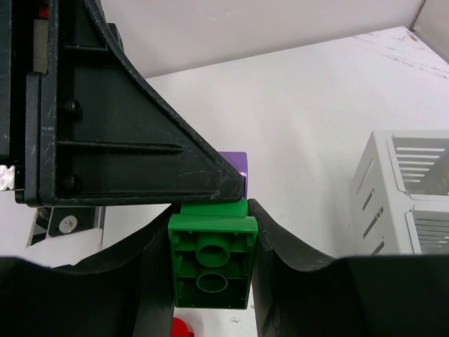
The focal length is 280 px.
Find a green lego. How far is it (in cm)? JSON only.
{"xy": [212, 246], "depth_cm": 11.1}
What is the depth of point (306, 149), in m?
0.48
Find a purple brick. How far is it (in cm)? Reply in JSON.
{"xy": [237, 159], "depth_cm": 13.3}
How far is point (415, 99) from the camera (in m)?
0.51
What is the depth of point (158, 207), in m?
0.45
